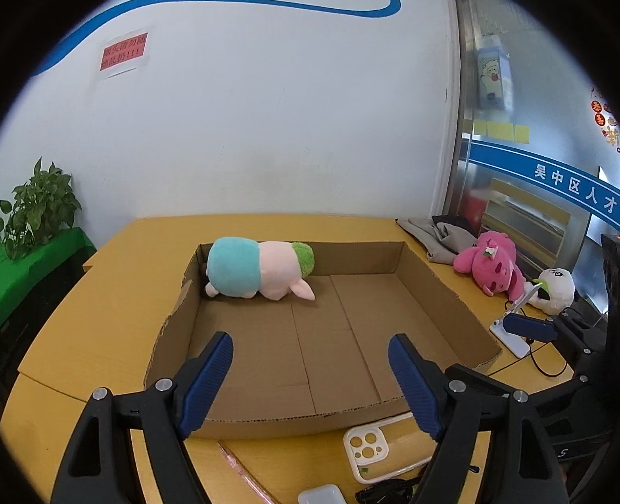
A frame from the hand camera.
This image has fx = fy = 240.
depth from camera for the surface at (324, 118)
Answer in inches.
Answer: 31.5
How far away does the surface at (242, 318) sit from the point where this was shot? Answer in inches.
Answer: 15.0
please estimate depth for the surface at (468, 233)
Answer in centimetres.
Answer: 79.5
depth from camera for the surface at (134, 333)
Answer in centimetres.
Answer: 31.5
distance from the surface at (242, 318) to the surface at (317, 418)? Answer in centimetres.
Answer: 23.9
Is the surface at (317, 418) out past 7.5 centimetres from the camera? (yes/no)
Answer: Yes
